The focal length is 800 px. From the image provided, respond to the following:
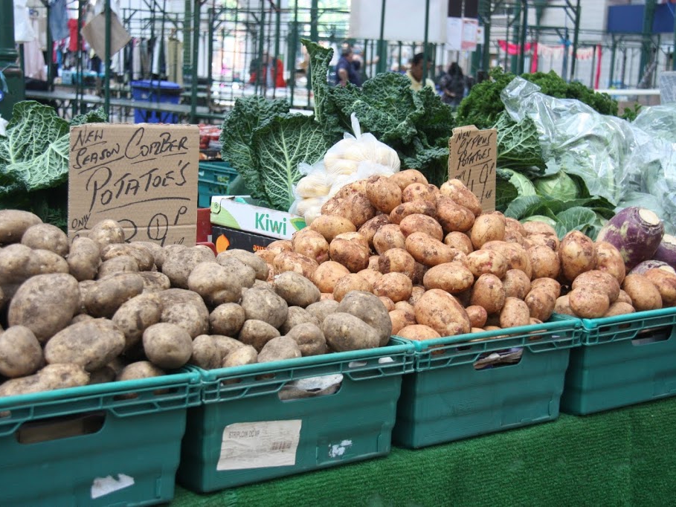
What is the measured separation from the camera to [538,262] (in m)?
2.81

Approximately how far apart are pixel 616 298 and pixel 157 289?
1527mm

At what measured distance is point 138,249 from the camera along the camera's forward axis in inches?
87.4

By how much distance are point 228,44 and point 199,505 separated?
101 feet

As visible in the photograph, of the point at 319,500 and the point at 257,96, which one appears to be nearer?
the point at 319,500

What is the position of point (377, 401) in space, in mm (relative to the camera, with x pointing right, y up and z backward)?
(100, -376, -2029)

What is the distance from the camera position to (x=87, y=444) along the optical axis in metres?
1.61

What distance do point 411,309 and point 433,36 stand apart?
474 cm

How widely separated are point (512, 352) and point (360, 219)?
923 millimetres

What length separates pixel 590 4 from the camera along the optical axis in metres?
30.6

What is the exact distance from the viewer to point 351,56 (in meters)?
13.4

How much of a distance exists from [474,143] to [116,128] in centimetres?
157

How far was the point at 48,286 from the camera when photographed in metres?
1.77

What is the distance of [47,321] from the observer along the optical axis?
1748 mm

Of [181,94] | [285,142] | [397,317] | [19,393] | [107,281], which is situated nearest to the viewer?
[19,393]

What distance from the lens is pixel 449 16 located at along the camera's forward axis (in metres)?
8.73

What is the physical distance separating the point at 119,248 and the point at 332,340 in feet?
2.11

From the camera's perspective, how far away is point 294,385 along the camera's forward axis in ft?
6.27

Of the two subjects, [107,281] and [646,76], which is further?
[646,76]

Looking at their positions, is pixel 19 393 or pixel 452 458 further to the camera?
pixel 452 458

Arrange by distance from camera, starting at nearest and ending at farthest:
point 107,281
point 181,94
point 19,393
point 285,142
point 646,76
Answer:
point 19,393, point 107,281, point 285,142, point 181,94, point 646,76

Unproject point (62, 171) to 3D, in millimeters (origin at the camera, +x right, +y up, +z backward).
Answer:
(-1126, 336, -3257)

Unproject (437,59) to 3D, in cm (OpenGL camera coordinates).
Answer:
(381, 744, -3048)
